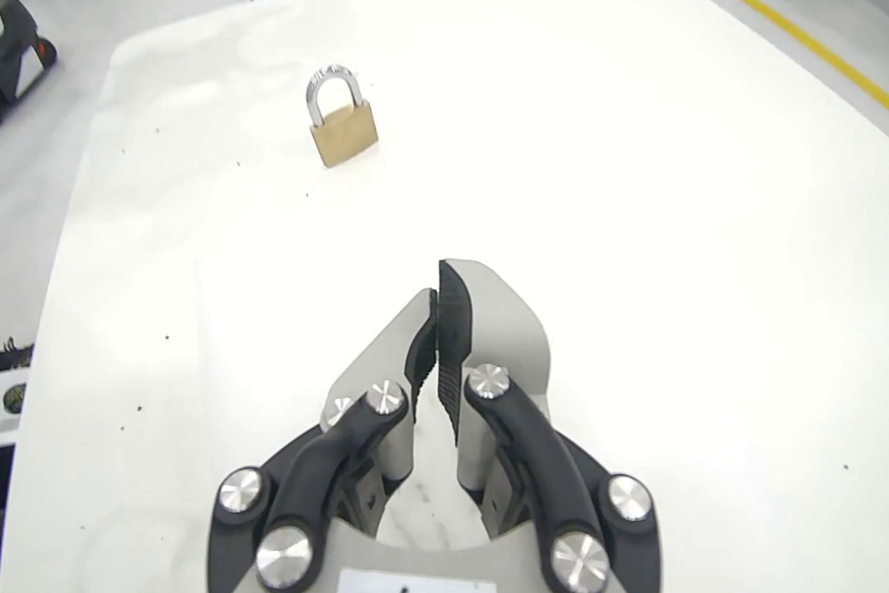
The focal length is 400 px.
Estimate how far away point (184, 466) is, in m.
0.187
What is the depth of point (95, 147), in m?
0.343
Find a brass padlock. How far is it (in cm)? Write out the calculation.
Position in the image: (342, 132)
Opposite edges: (312, 123), (366, 101)
Size in the image = sqrt((366 - 312)^2 + (123 - 101)^2) = 58 px
True size: about 4.0 cm
Depth = focal length * true size / size in the image = 400 * 4.0 / 58 = 27.6 cm
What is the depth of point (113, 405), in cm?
20.8
